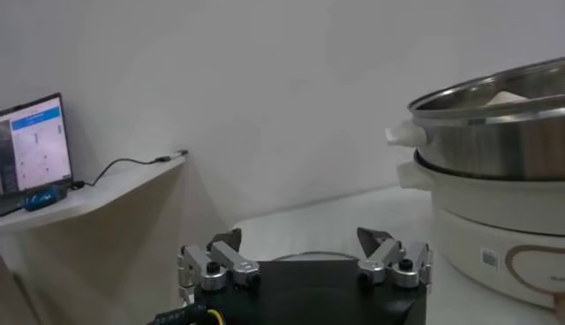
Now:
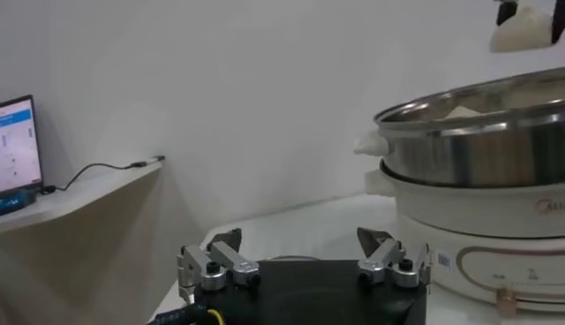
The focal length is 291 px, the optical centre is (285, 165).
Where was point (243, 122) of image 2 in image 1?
[265, 114]
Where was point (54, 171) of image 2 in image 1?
[82, 167]
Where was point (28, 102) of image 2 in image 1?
[57, 99]
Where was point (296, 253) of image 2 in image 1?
[323, 249]
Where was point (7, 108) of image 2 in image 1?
[38, 106]
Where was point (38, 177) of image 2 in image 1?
[68, 172]
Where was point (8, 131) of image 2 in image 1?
[39, 128]
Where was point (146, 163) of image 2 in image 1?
[169, 158]
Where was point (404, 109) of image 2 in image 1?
[443, 95]
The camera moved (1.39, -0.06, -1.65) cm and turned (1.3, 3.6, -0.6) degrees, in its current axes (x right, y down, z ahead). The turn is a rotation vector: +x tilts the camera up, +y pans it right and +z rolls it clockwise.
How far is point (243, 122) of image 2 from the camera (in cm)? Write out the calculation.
Match in image 1: (265, 114)
Lens distortion: small
Without the rotation = (265, 114) rotated by (-1.3, -3.6, 0.6) degrees = (247, 120)
Shift in x = 247 − 243 = 4 px, too small to triangulate
Estimated depth ≈ 72.2 cm
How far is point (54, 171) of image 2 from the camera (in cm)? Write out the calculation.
Match in image 1: (82, 167)
Lens distortion: small
Without the rotation = (82, 167) rotated by (-1.3, -3.6, 0.6) degrees = (53, 172)
Shift in x = 53 − 54 = -1 px, too small to triangulate
Estimated depth ≈ 78.0 cm
